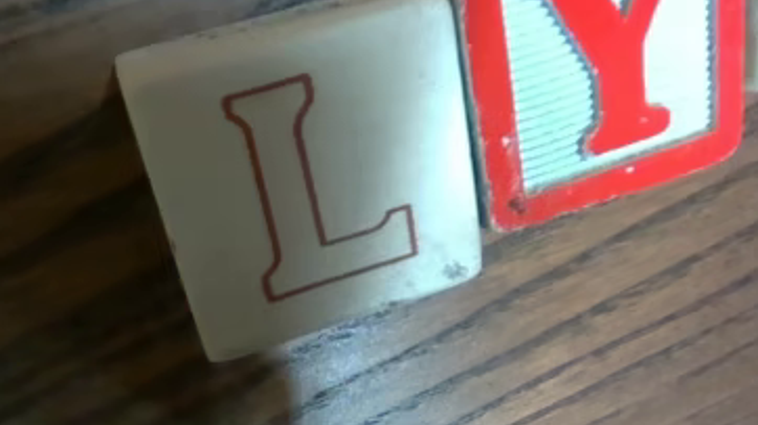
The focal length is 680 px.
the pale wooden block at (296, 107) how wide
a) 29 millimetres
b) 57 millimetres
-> a) 29 millimetres
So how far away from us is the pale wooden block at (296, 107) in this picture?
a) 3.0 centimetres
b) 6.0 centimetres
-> b) 6.0 centimetres
